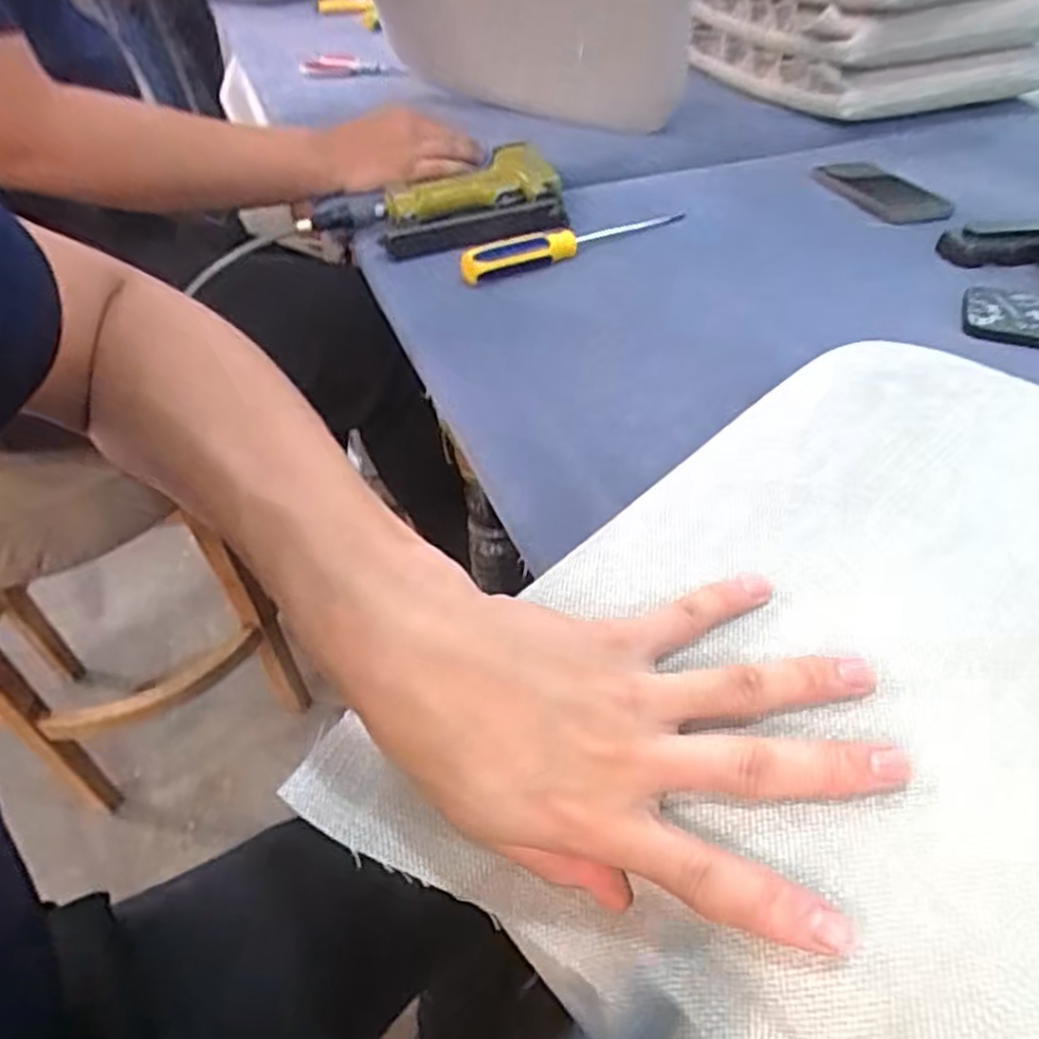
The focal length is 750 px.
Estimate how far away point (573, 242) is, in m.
0.70
